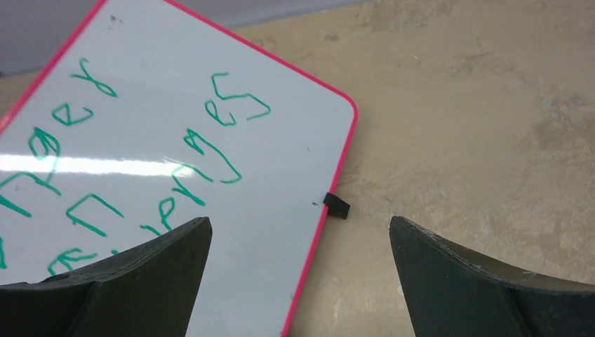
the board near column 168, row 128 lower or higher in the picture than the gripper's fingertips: higher
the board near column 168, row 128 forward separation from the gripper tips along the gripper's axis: 15.2 cm
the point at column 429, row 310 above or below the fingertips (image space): below
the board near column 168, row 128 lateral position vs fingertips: left 12.9 cm
